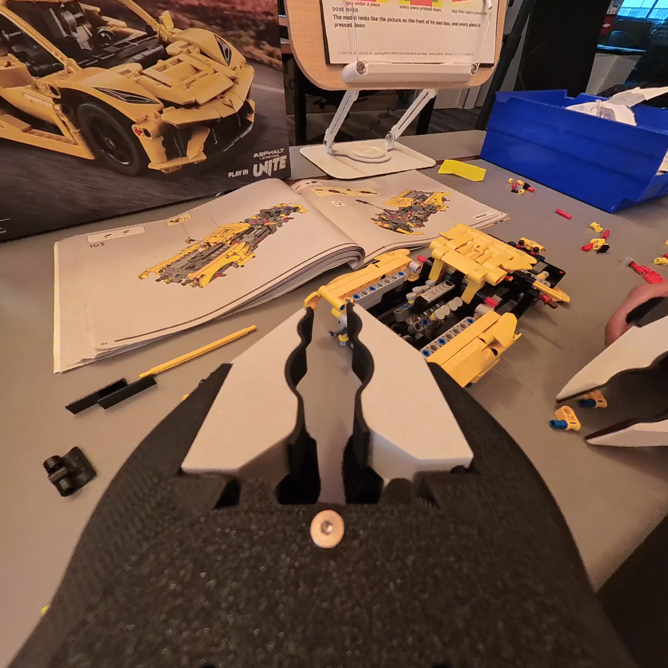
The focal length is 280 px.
**Question:** what's the real distance the box at [119, 90] to the thin yellow axle at [197, 354]
I need it in centimetres. Reply in plain English.
**Answer:** About 28.8 cm, straight-line.

**Question:** How far does the grey table at [230, 349] lie from the point of view of this shot, in centimetres? Reply in plain English.
**Answer:** It's about 21.9 cm away.

**Question:** How far into the scene is the half-built yellow car at [466, 289], counting from the camera, in centimetres? Reply in plain English.
**Answer:** Around 20.8 cm.

**Question:** How far does the camera sit from the black connector at [68, 470], in centimetres? Reply in plain English.
**Answer:** Close to 15.4 cm.

**Question:** Say the depth of the blue bin at [564, 144]. I need it in centimetres. Reply in plain English.
**Answer:** It's roughly 44.2 cm from the lens.

**Question:** Could you tell me how far apart the grey table at [230, 349] and the black connector at [68, 470] really are, in centimetres? Reply in plain English.
**Answer:** Around 11.1 cm, point to point.

**Question:** i need the depth for the thin yellow axle at [197, 354]
I need it in centimetres. Reply in plain English.
**Answer:** 21.0 cm, roughly.

